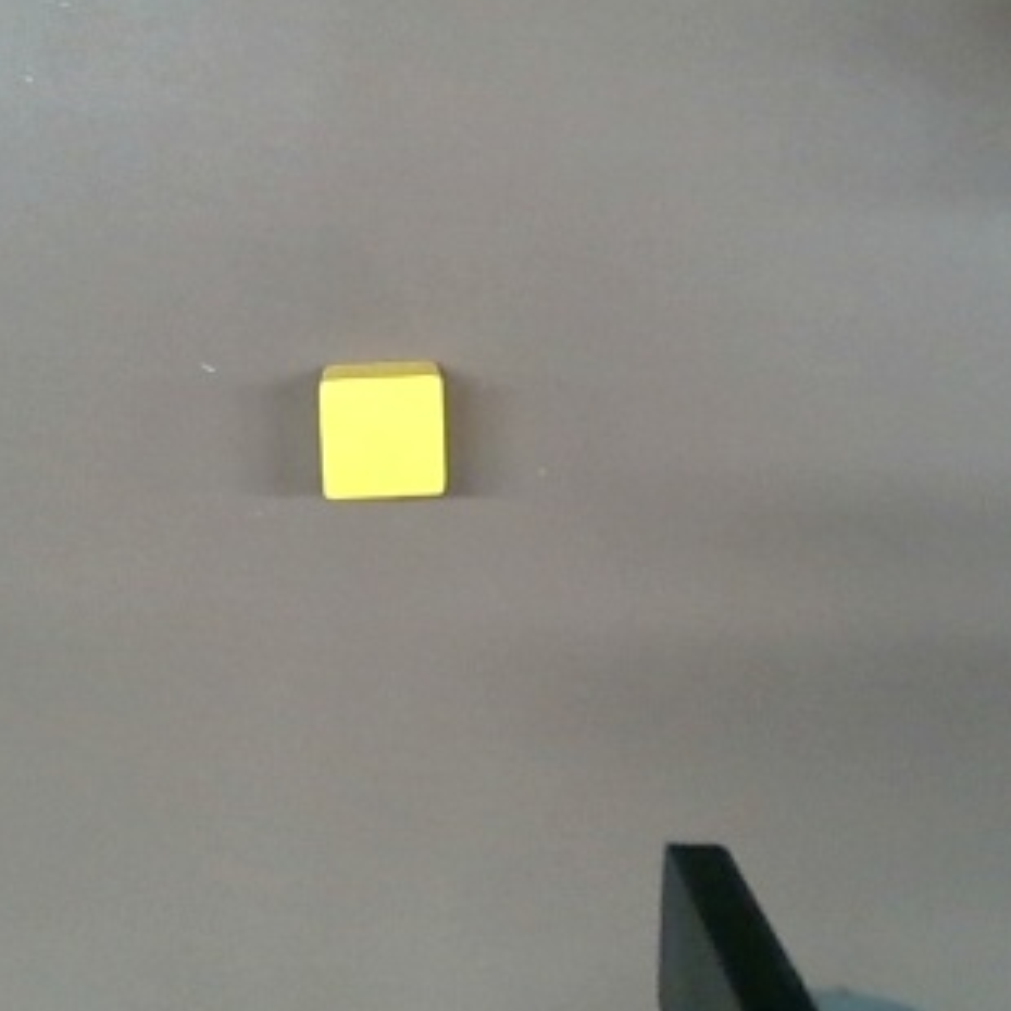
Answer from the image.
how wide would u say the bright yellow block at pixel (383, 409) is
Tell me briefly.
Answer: Around 0.050 m, I'd say.
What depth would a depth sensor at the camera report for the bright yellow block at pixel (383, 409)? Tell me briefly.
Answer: Depth: 0.510 m.
